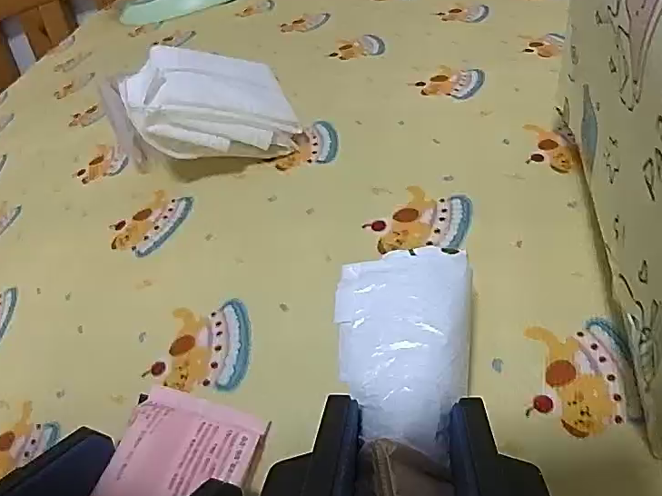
- Which of the two, the white plastic-wrapped soft pack seen at 405,305 or the white cloth seen at 192,101, is further from the camera?
- The white cloth
- 10 mm: is the white plastic-wrapped soft pack seen at 405,305 wider than that?
- Yes
